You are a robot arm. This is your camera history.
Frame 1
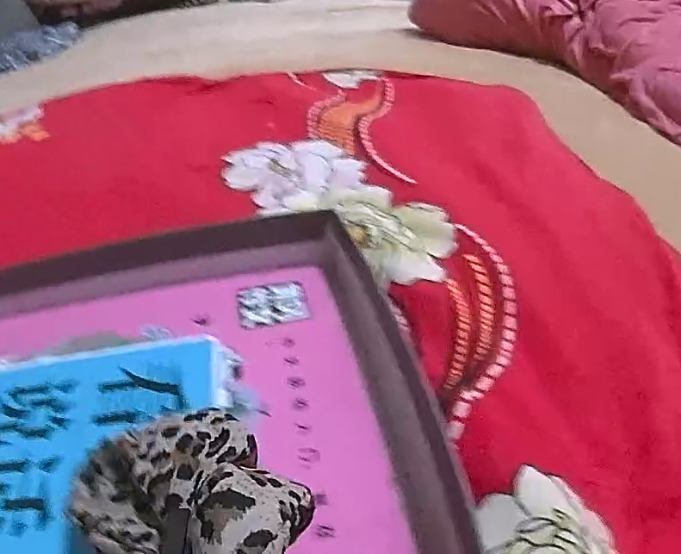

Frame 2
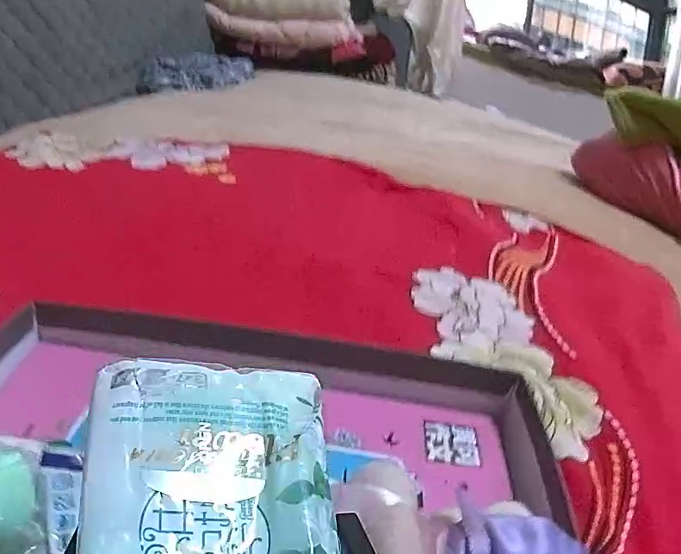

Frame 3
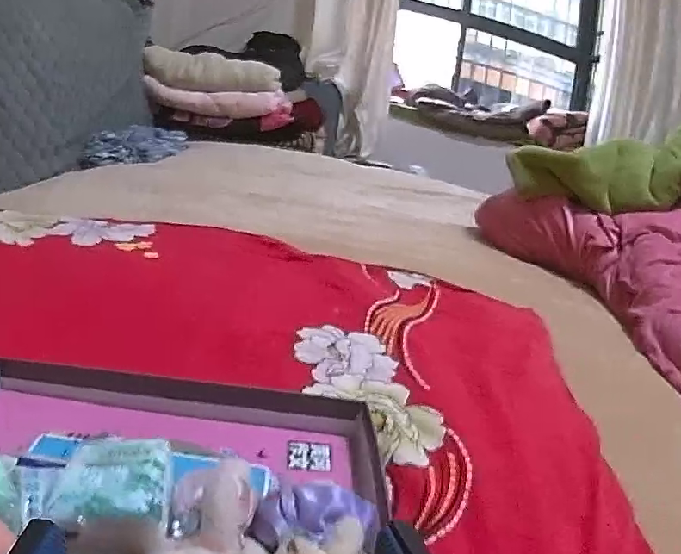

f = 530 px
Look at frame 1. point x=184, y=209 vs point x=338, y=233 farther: Point x=184, y=209
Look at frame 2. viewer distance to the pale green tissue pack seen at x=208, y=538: 8.3 centimeters
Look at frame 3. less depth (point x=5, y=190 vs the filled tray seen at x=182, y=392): The filled tray seen at x=182, y=392
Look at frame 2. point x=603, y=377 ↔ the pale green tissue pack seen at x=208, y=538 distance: 34.6 centimeters
